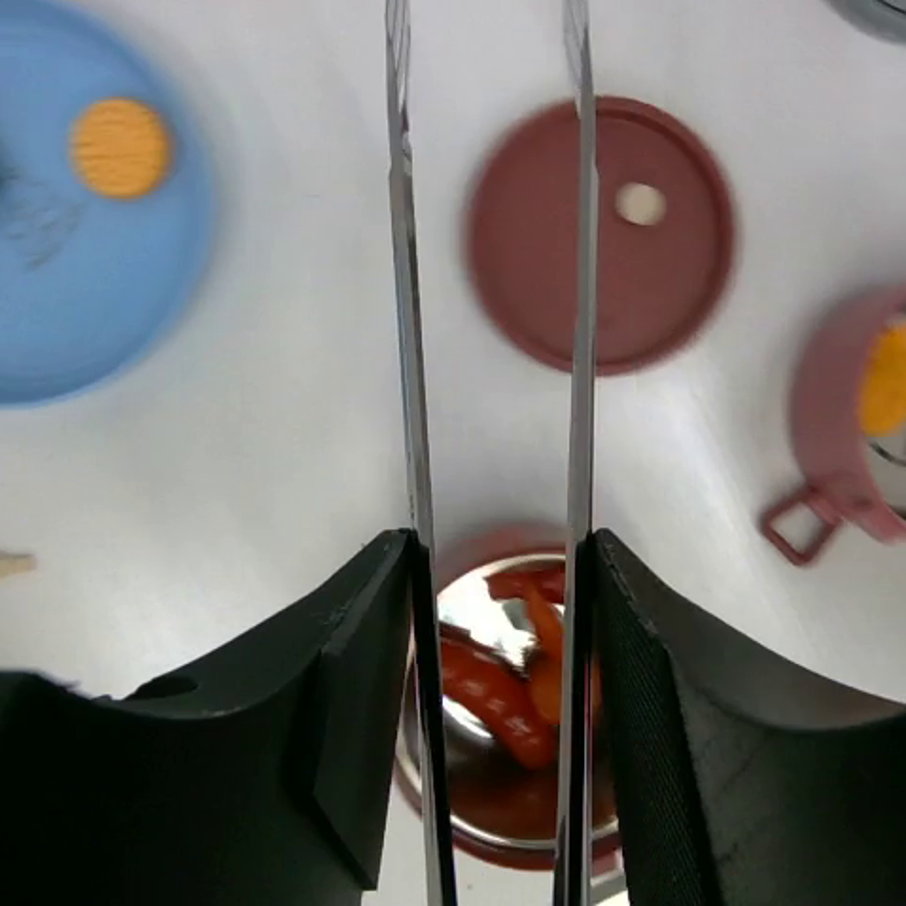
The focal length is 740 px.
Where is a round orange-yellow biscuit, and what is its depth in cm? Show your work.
Pixel: (118, 135)
Opposite edges: (70, 147), (169, 147)
Span in pixels = 169 − 70 = 99 px
Actual span ≈ 4.9 cm
Depth = focal length × actual span ÷ span in pixels = 740 × 4.9 ÷ 99 = 36.6 cm
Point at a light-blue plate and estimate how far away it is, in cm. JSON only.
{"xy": [31, 299], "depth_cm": 37.6}
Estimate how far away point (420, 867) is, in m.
0.414
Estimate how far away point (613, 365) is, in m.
0.396
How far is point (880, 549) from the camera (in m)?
0.422
